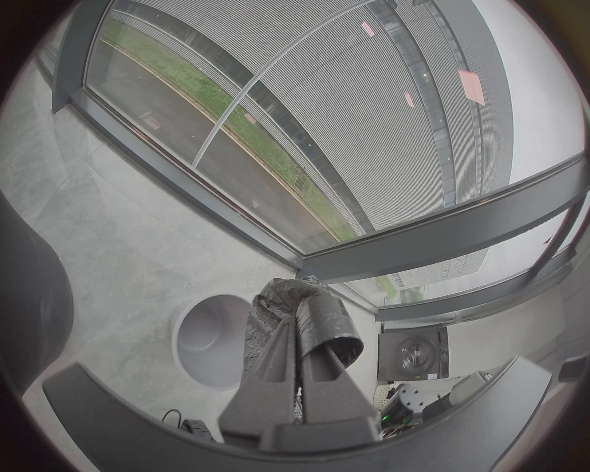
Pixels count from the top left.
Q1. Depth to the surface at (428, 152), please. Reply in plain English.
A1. Estimated at 32.4 cm.

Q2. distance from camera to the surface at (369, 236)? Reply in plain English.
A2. It's about 66.0 cm away.

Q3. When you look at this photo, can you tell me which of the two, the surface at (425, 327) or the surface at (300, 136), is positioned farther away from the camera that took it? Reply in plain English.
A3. Looks like the surface at (425, 327).

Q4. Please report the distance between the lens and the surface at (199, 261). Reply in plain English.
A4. I'd estimate 49.2 cm.

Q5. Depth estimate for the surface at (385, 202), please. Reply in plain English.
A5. Estimated at 50.0 cm.

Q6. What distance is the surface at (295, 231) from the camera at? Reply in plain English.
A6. About 71.4 cm.

